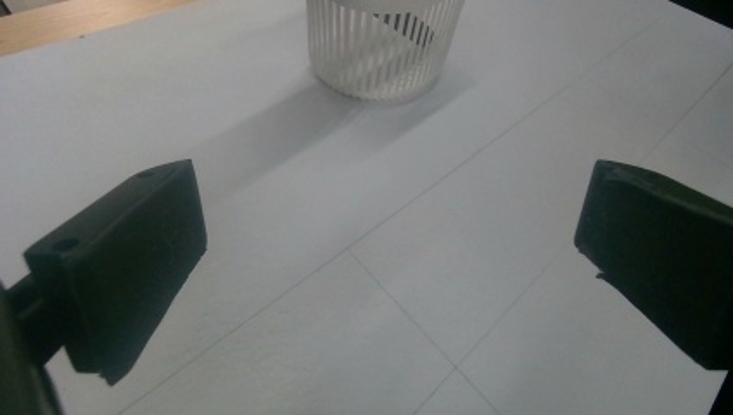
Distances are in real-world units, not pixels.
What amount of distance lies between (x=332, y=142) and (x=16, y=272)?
0.203m

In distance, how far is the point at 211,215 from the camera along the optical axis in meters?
0.239

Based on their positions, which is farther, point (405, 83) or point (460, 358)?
point (405, 83)

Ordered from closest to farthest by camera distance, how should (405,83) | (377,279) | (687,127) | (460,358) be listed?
(460,358)
(377,279)
(405,83)
(687,127)

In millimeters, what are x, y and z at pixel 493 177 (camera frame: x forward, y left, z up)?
(283, -96, 23)

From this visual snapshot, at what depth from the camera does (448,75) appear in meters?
0.345

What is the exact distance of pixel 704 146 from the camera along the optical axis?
1.083ft

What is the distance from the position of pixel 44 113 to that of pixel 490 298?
0.335m

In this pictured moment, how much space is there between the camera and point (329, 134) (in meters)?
0.289

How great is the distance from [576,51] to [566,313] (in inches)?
11.75

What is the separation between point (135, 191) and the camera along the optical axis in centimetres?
6.9

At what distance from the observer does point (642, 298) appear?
74 mm

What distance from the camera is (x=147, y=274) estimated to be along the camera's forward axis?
6.7 centimetres

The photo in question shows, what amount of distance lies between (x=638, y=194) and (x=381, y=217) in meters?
0.186

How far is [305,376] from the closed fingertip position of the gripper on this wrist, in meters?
0.131

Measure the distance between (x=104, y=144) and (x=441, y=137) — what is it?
24.6 centimetres

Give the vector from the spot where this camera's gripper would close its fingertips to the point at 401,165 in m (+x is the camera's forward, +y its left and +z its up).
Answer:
(0.172, -0.022, 0.027)

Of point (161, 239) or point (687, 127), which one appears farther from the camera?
point (687, 127)

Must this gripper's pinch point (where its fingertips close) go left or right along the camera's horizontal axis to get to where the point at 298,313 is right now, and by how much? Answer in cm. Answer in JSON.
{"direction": "left", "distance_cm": 4.3}

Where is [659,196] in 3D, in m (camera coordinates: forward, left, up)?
(0.069, -0.054, 0.002)

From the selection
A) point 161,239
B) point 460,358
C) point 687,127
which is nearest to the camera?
point 161,239

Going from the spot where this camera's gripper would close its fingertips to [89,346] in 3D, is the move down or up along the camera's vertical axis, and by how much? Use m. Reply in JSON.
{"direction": "down", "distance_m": 0.026}

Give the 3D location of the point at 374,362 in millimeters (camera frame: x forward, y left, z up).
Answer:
(201, -4, -83)

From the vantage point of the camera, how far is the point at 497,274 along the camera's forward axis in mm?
238

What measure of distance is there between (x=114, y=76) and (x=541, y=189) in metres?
0.346

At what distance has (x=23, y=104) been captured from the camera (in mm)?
272

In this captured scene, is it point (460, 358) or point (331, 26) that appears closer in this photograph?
point (460, 358)
